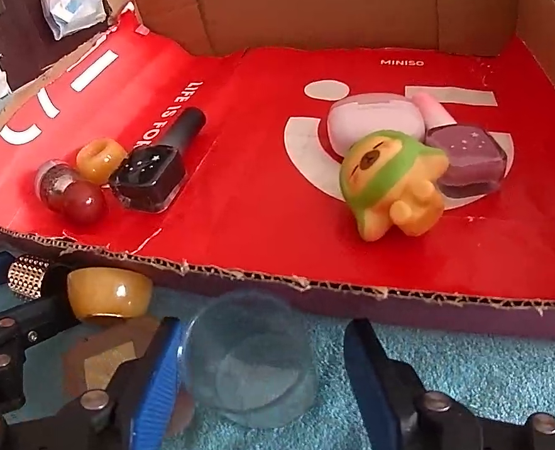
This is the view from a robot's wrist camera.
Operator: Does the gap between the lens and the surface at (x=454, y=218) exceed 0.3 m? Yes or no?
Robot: No
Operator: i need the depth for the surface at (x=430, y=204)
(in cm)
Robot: Somewhere near 14 cm.
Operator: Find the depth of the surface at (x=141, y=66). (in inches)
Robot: The camera is 12 in from the surface at (x=141, y=66).
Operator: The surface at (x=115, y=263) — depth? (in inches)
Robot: It's roughly 5 in from the lens.
